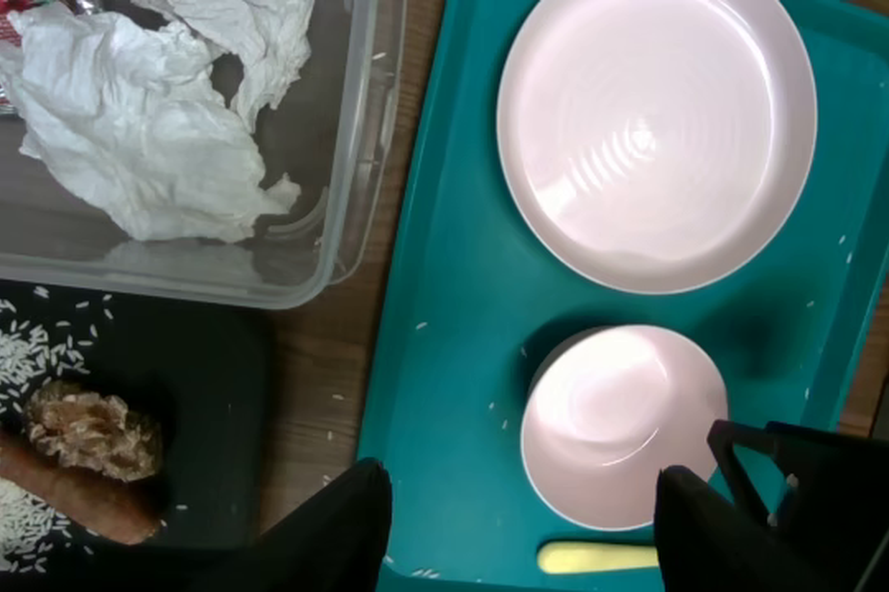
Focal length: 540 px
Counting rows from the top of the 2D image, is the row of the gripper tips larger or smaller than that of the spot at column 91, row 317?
The row number is larger for the gripper tips.

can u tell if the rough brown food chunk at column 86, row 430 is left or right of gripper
Left, judging by the image.

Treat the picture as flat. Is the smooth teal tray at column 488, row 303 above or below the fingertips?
The smooth teal tray at column 488, row 303 appears above the fingertips in the picture.

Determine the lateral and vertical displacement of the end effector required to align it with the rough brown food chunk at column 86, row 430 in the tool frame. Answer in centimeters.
Shift 22.3 cm to the left and 10.7 cm down.

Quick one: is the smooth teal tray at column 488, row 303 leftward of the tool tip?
Yes

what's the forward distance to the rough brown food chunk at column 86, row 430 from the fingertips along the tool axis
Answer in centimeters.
It's 14.1 cm.

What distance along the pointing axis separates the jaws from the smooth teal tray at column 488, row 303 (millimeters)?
I'd say 209 mm.

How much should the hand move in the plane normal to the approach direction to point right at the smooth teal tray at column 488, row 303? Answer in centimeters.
The sideways and vertical offset from the gripper's axis to the smooth teal tray at column 488, row 303 is 2.1 cm to the left and 6.9 cm down.

